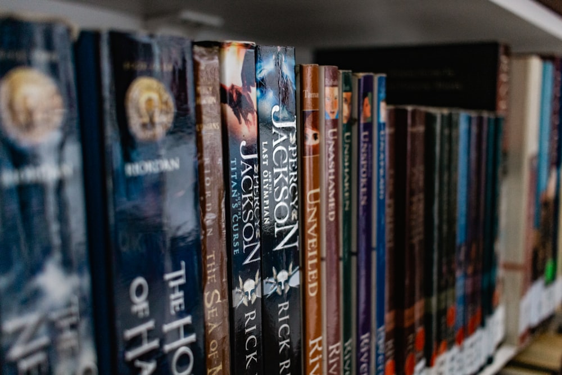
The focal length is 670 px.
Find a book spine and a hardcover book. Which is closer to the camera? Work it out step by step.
Book spine: at (433, 228), depth ~ 44.4 cm
Hardcover book: at (544, 181), depth ~ 60.4 cm
Comparison: 44.4 < 60.4
Closer to the camera: book spine
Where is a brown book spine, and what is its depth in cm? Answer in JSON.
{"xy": [417, 224], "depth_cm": 43.0}
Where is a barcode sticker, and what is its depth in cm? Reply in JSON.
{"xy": [524, 312], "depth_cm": 58.2}
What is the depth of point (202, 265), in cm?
31.8
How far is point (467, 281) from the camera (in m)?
0.497
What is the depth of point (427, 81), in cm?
55.4
